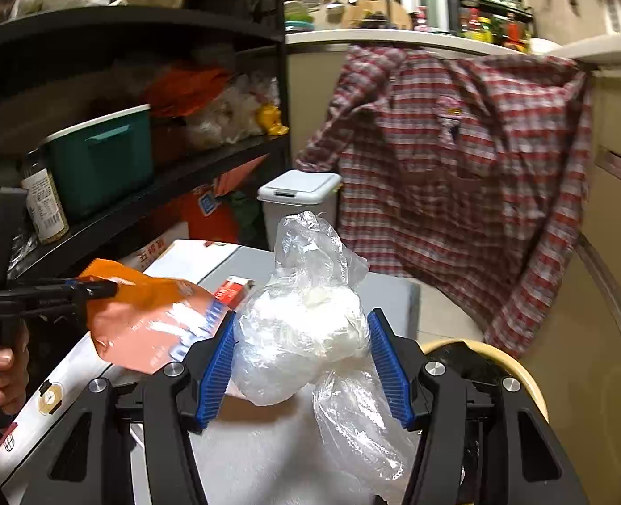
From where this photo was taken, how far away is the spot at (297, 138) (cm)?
89.8 centimeters.

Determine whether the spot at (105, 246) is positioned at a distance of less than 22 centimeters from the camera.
No.

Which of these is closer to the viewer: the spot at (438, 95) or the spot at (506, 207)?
The spot at (506, 207).

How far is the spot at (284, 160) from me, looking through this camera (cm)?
94.4 centimeters.

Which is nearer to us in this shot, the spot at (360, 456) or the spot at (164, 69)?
The spot at (360, 456).

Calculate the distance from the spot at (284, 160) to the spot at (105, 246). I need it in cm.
67.3 centimeters.

